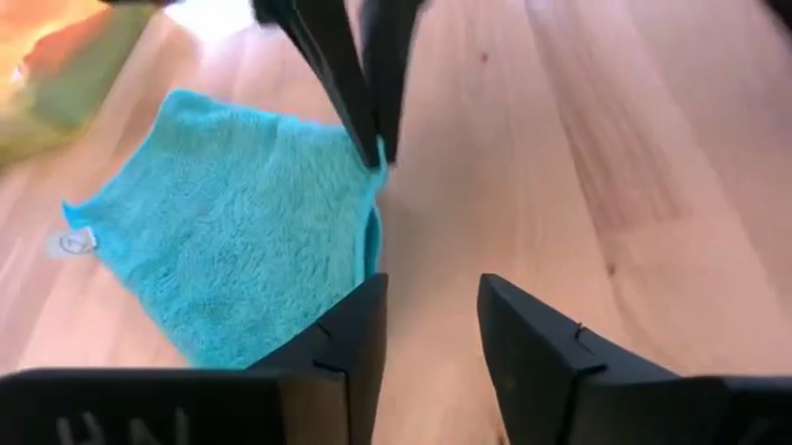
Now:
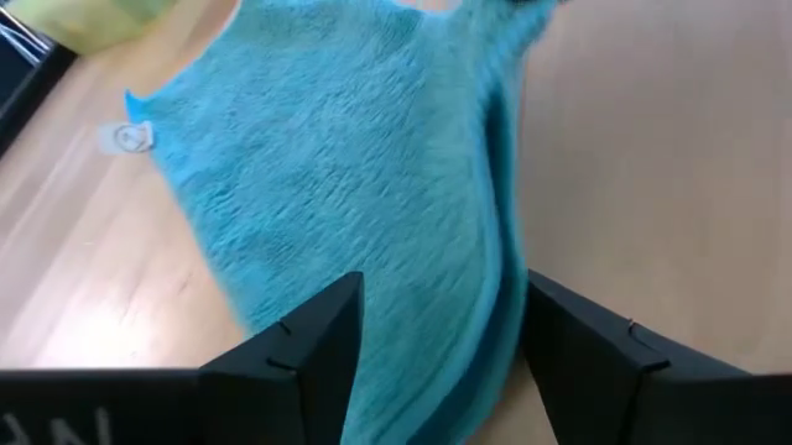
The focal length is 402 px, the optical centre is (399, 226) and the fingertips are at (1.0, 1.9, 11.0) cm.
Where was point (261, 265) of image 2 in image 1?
[204, 320]
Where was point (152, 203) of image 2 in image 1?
[106, 293]
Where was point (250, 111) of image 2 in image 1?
[178, 209]
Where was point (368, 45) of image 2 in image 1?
[259, 151]
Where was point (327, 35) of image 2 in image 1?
[228, 144]
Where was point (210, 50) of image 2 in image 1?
[135, 159]
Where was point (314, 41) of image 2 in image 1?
[220, 149]
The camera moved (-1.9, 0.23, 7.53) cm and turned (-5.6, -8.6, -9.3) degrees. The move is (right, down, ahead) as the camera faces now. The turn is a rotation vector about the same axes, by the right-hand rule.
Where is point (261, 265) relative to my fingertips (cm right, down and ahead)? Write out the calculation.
Same point in image 1: (204, 320)
Lens distortion: small, but the parallax is too slight for a reliable depth
Depth ≈ 15.7 cm
Right of the camera = (x − centre x) × depth ÷ focal length = (261 − 399) × 15.7 ÷ 402 = -5.4 cm
Down from the camera = (y − centre y) × depth ÷ focal length = (265 − 226) × 15.7 ÷ 402 = 1.5 cm
Offset = (right, down, depth) − fingertips = (-5.4, 1.5, 15.7) − (1.0, 1.9, 11.0) = (-6.4, -0.4, 4.7) cm
Between the fingers? no
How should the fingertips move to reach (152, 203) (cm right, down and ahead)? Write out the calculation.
Same point in image 1: (106, 293)
Lens distortion: small
Corrected for the turn = (106, 293) rotated by (5.6, 8.6, 9.3) degrees = (188, 210)
Parallax in x = 188 − 152 = 36 px
Pixels from centre = 188 − 399 = -211 px
Depth = (focal length × move right − pixels from centre × move ahead) ÷ parallax = (402 × (-1.9) − (-211) × 7.53) ÷ 36 = (-763.8 − (-1588.83)) ÷ 36 = 825.03 ÷ 36 = 22.9 cm
Right of the camera = (x − centre x) × depth ÷ focal length = (152 − 399) × 22.9 ÷ 402 = -14.1 cm
Down from the camera = (y − centre y) × depth ÷ focal length = (203 − 226) × 22.9 ÷ 402 = -1.3 cm
Offset = (right, down, depth) − fingertips = (-14.1, -1.3, 22.9) − (1.0, 1.9, 11.0) = (-15.1, -3.2, 11.9) cm
Between the fingers? no
